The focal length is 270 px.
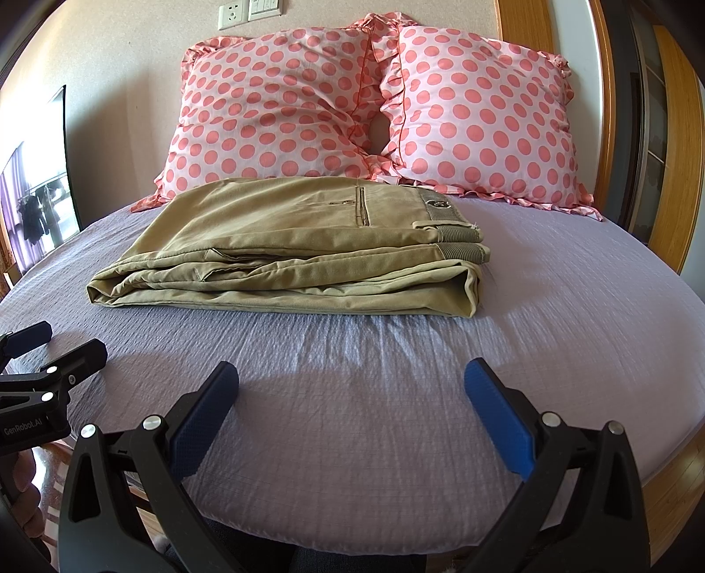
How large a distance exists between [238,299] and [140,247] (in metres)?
0.160

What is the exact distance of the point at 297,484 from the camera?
74 millimetres

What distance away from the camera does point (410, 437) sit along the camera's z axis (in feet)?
0.296

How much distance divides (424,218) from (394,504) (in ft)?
0.674

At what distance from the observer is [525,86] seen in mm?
319

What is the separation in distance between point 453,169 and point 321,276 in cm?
33.7

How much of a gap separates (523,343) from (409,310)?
6.9 cm

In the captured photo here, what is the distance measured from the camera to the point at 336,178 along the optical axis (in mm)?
319

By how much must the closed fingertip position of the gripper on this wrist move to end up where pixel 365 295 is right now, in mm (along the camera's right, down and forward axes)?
(7, -31, 27)

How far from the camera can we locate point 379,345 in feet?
0.437

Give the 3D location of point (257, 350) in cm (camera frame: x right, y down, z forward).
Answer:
(-4.8, 3.3, 13.0)

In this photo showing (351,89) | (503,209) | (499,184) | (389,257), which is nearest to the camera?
(389,257)

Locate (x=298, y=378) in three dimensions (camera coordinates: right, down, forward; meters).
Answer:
(-0.024, 0.042, 0.116)

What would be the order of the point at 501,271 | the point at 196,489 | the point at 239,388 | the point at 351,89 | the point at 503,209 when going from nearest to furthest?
1. the point at 196,489
2. the point at 239,388
3. the point at 501,271
4. the point at 503,209
5. the point at 351,89

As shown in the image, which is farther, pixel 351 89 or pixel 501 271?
pixel 351 89

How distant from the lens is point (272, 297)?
154 mm

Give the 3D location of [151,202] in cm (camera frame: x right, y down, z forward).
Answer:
(-41.8, -17.5, 43.1)

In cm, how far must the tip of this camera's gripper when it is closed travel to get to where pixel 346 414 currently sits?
3.3

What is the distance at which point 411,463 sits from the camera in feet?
0.265

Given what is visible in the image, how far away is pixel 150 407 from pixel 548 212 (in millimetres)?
541

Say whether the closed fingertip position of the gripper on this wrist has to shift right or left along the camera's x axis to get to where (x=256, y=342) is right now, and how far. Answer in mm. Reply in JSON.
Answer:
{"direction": "left", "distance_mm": 51}

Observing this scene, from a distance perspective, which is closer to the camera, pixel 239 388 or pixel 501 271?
pixel 239 388

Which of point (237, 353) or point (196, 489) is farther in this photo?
point (237, 353)

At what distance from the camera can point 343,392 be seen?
0.109 m

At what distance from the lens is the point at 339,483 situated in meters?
0.075

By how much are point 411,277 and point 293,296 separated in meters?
0.069

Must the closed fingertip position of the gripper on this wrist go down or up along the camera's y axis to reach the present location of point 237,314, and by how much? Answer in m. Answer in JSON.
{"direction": "up", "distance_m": 0.019}
